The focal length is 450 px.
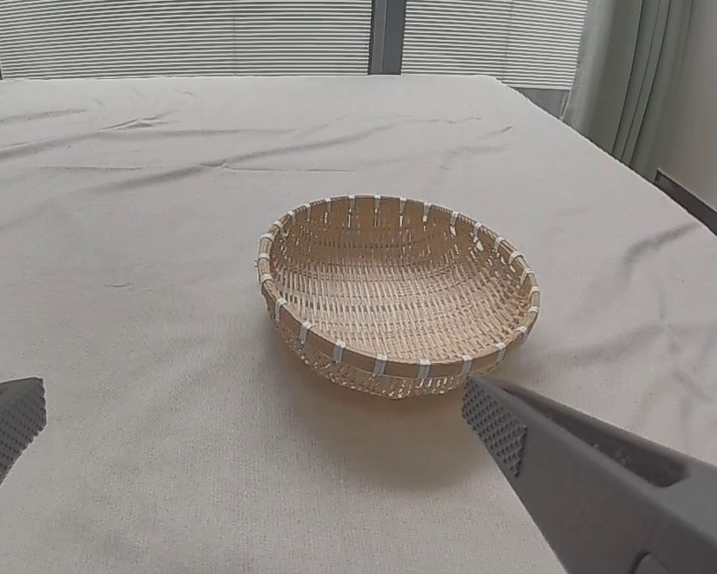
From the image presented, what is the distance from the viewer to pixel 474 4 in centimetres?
126.2

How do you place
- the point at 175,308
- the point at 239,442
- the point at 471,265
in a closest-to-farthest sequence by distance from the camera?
the point at 239,442
the point at 175,308
the point at 471,265

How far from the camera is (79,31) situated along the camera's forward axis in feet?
3.68

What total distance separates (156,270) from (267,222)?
17.3 centimetres

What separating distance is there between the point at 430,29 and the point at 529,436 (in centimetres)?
147.3

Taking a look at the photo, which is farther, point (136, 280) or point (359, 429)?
point (136, 280)

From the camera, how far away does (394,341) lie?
47.9cm

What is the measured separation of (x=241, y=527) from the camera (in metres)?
0.31

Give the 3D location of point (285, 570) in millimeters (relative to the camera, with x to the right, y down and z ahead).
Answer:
(-40, 196, 297)

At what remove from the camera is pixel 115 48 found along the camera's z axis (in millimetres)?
1186

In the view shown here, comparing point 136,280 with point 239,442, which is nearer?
point 239,442

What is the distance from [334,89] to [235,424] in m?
1.00

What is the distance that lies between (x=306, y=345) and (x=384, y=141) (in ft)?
2.02

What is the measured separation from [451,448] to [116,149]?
747mm

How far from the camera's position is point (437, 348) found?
46.0 centimetres

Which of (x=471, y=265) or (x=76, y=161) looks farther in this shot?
(x=76, y=161)

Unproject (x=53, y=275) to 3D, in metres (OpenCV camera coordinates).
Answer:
(-0.365, 0.004, 0.472)

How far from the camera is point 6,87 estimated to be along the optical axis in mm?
991

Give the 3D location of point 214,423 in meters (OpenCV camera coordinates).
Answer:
(-0.116, 0.119, 0.374)

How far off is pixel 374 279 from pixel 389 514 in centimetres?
27.6

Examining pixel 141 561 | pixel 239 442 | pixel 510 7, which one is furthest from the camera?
pixel 510 7

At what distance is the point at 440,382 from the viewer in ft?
1.15

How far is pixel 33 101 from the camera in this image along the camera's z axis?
92.0 cm
